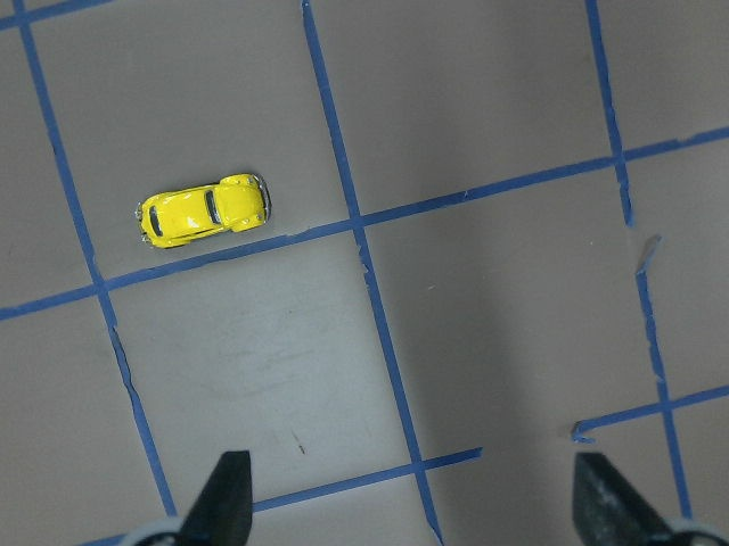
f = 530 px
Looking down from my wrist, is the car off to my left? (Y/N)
Y.
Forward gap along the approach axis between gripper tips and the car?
11.6 inches forward.
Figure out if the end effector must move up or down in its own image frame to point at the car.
Up, in its own frame.
